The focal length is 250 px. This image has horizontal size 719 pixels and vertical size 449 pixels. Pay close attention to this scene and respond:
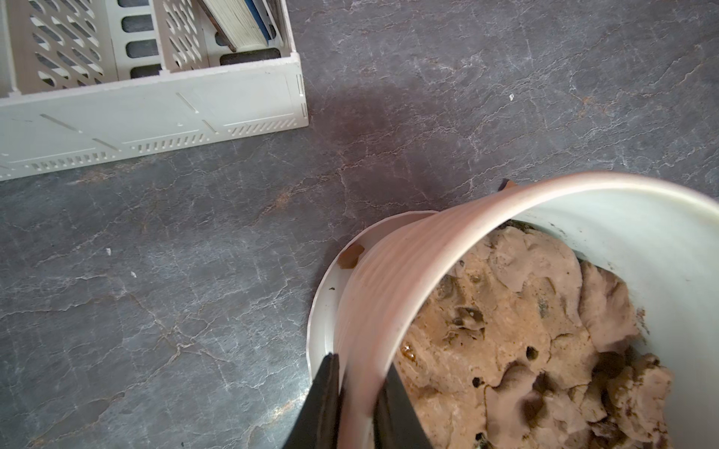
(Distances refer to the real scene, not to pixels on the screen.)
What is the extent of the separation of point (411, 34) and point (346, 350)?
0.306 m

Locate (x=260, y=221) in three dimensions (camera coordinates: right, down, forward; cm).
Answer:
(-9.2, -0.1, 24.1)

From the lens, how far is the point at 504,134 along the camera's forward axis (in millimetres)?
279

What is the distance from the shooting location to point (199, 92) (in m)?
0.172

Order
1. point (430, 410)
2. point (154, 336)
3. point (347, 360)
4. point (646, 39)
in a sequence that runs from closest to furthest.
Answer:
point (347, 360)
point (430, 410)
point (154, 336)
point (646, 39)

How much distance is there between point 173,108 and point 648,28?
1.749 ft

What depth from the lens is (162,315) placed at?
0.736 ft

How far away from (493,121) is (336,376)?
29.7cm

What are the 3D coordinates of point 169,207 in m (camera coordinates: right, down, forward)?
(-0.172, -0.014, 0.232)

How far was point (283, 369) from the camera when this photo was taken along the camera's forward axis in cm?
23.3

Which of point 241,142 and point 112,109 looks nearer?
point 112,109

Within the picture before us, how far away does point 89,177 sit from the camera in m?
0.226

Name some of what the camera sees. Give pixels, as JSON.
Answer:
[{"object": "saucer", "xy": [350, 256]}]

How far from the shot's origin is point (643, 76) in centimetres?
30.7

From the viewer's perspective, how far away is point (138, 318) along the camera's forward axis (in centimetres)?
22.2

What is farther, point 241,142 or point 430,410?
point 241,142

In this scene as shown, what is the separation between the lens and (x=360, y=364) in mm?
71

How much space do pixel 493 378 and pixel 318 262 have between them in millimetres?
161
